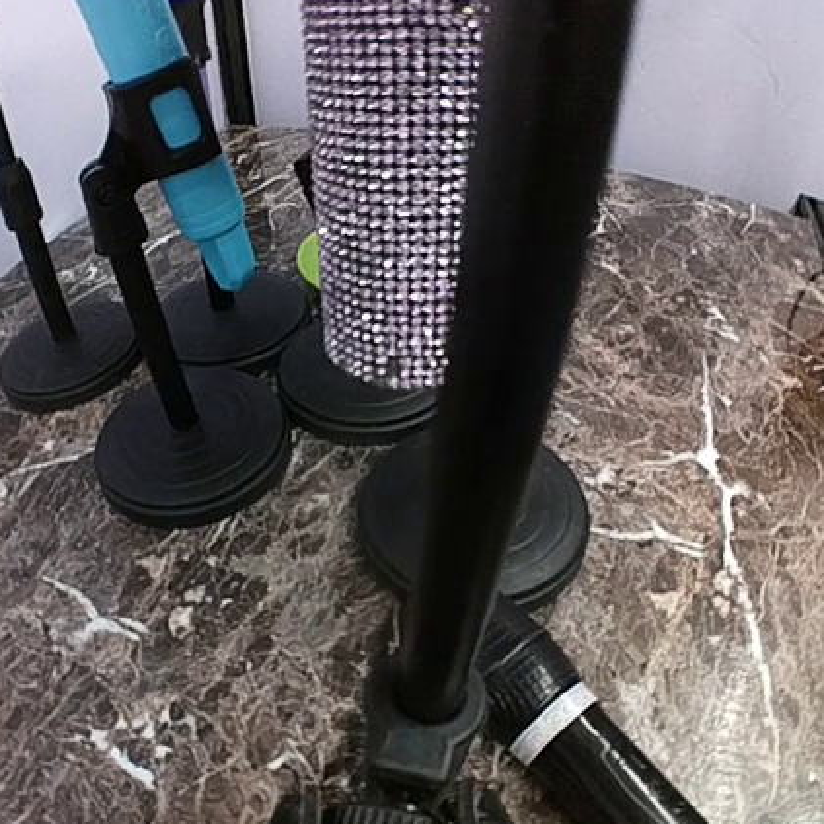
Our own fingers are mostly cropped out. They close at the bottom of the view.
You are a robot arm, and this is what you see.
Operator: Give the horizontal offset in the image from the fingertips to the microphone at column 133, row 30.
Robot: left by 9.6 cm
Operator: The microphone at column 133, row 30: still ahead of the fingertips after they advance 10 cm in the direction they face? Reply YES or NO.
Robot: YES
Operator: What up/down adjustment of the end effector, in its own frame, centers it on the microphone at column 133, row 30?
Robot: up by 15.5 cm
